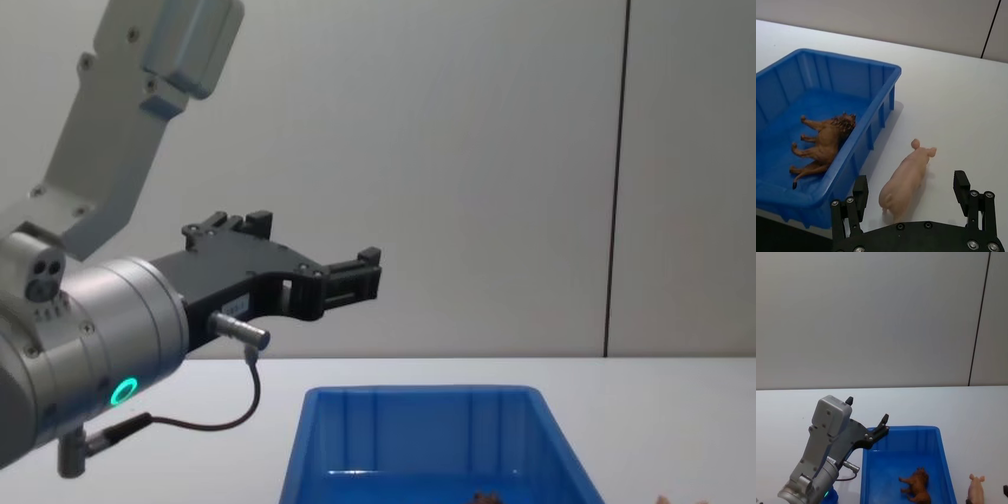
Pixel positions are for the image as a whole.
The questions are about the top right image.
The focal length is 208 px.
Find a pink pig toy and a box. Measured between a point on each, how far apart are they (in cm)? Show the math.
Pink pig toy: at (906, 176), depth ≈ 20.3 cm
Box: at (845, 59), depth ≈ 32.8 cm
Offset in the image plane ≈ 18.3 cm
Depth offset = 32.8 - 20.3 = 12.5 cm
Straight-line distance = sqrt(offset in the image plane^2 + depth offset^2) = sqrt(18.3^2 + 12.5^2) = 22.2 cm
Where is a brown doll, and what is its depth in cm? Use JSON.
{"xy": [821, 145], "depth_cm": 25.0}
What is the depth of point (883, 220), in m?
0.216
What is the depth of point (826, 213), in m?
0.184
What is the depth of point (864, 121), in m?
0.223
